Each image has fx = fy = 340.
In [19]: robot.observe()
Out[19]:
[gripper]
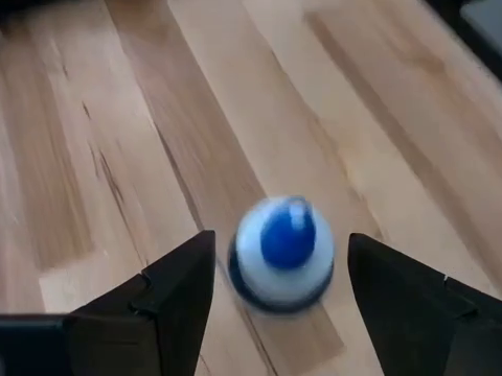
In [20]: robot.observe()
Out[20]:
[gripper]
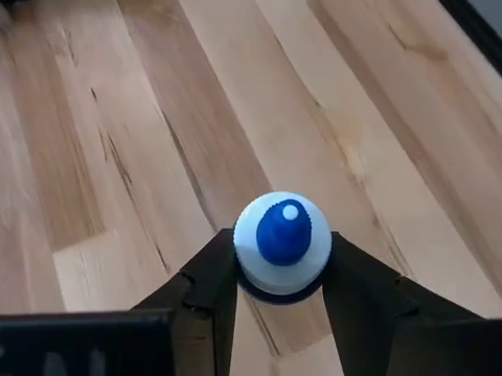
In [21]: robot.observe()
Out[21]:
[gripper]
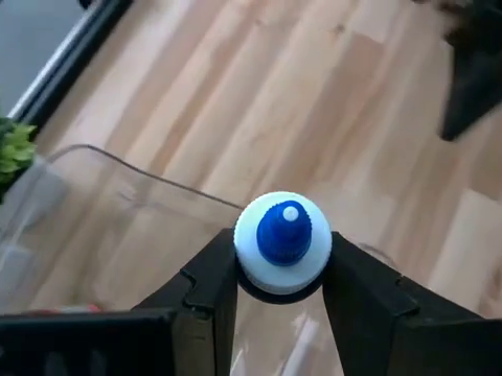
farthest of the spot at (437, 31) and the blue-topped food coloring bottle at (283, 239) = the spot at (437, 31)
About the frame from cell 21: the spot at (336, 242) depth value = 4 in
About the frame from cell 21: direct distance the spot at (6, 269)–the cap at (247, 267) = 12 in
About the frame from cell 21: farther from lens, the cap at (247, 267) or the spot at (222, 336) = the cap at (247, 267)
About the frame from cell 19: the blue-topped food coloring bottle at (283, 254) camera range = 3 in
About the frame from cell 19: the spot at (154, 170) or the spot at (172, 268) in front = the spot at (172, 268)
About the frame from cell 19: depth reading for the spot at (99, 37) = 10 in
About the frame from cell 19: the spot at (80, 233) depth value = 8 in
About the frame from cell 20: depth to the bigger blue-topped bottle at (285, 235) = 3 in
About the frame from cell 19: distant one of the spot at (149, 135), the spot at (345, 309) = the spot at (149, 135)
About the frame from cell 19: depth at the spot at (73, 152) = 8 in
